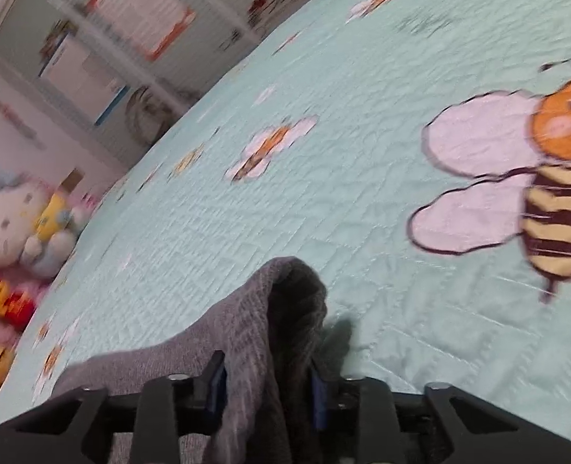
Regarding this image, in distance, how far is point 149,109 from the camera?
240.4 cm

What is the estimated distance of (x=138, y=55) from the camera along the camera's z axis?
7.154 ft

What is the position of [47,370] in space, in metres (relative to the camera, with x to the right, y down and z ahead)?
(-0.448, 0.251, 0.597)

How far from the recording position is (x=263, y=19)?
205.0 cm

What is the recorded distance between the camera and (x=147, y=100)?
93.10 inches

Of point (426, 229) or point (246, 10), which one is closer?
point (426, 229)

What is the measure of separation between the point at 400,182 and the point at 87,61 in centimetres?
262.3

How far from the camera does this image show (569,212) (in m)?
0.122

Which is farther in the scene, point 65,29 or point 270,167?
point 65,29

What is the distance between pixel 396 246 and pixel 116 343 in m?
0.338

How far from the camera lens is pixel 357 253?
0.206 metres

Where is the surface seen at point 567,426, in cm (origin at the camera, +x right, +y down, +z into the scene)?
(8.2, 5.3, 7.9)

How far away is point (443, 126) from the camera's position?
22.0 centimetres

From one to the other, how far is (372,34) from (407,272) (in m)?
0.413

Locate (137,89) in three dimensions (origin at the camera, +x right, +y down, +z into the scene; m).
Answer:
(-0.955, -0.954, 2.311)

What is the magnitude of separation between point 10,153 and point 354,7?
7.316 ft

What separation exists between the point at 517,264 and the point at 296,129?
1.042 feet

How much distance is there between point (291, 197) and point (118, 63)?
2.429m

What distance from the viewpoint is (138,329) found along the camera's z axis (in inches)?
14.54

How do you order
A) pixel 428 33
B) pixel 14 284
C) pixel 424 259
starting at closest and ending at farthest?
pixel 424 259
pixel 428 33
pixel 14 284

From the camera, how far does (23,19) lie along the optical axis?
6.290ft

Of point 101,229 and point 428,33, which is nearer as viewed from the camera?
point 428,33

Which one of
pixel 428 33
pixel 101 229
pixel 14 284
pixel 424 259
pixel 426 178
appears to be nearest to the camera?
pixel 424 259
